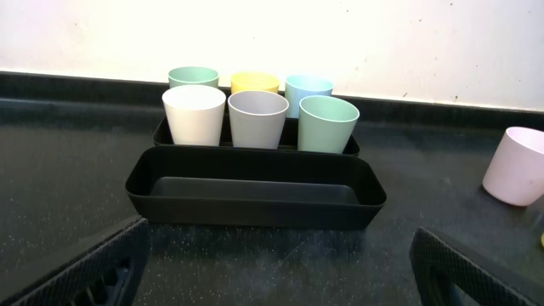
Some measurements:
How far is the tray at pixel <195, 185> located from the yellow cup at pixel <246, 77>, in m? -> It comes to 0.19 metres.
What's the grasp width for the pale green cup at pixel <327, 121>, in m? -> It's about 0.06 metres across.
how long the tray at pixel <195, 185> in real life
(in m) -> Probably 0.26 metres.
Along the viewing direction, how far away is the tray at pixel <195, 185>, in m? -> Around 0.33 metres.
Estimate depth: the yellow cup at pixel <246, 77>. (in m) -> 0.43 metres or so.
